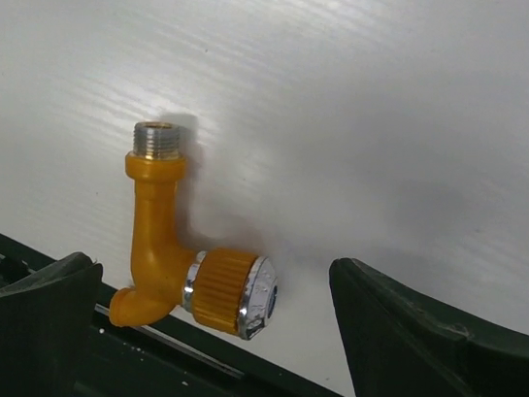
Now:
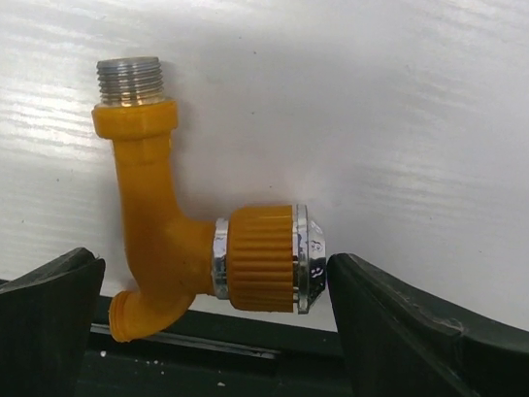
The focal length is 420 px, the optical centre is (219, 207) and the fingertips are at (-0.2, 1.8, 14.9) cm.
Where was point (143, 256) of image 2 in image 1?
[140, 263]
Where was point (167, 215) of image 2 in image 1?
[162, 239]
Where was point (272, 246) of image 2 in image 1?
[228, 282]
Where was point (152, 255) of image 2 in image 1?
[147, 265]
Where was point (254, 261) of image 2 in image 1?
[213, 290]
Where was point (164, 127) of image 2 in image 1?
[171, 178]
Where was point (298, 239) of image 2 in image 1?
[246, 281]
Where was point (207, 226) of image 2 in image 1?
[189, 255]
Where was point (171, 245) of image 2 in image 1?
[160, 261]
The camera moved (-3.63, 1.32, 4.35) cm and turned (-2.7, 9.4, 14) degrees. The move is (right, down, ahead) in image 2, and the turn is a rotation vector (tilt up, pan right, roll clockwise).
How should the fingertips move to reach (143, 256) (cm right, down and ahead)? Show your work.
Match in image 1: (140, 263)
Lens distortion: small
With the camera's turn undone = (140, 263) rotated by (2.7, -9.4, -14) degrees = (82, 272)
Shift in x = 82 - 143 = -61 px
Pixels from centre = 82 - 219 = -137 px
Depth = (focal length × move right - pixels from centre × move ahead) / shift = (420 × (-3.63) - (-137) × 4.35) / (-61) = (-1524.6 - (-595.95)) / (-61) = -928.65 / (-61) = 15.2 cm
Right of the camera = (x - centre x) × depth / focal length = (143 - 219) × 15.2 / 420 = -2.8 cm
Down from the camera = (y - centre y) × depth / focal length = (256 - 207) × 15.2 / 420 = 1.8 cm
From the fingertips = (right, down, depth) - fingertips = (-2.8, 1.8, 15.2) - (-0.2, 1.8, 14.9) = (-2.6, 0.0, 0.3) cm
Between the fingers? maybe
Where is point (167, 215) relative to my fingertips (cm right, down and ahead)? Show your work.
Match in image 1: (162, 239)
Lens distortion: small
With the camera's turn undone = (162, 239) rotated by (2.7, -9.4, -14) degrees = (98, 242)
Shift in x = 98 - 167 = -69 px
Pixels from centre = 98 - 219 = -121 px
Depth = (focal length × move right - pixels from centre × move ahead) / shift = (420 × (-3.63) - (-121) × 4.35) / (-69) = (-1524.6 - (-526.35)) / (-69) = -998.25 / (-69) = 14.5 cm
Right of the camera = (x - centre x) × depth / focal length = (167 - 219) × 14.5 / 420 = -1.8 cm
Down from the camera = (y - centre y) × depth / focal length = (215 - 207) × 14.5 / 420 = 0.3 cm
From the fingertips = (right, down, depth) - fingertips = (-1.8, 0.3, 14.5) - (-0.2, 1.8, 14.9) = (-1.6, -1.5, -0.4) cm
Between the fingers? maybe
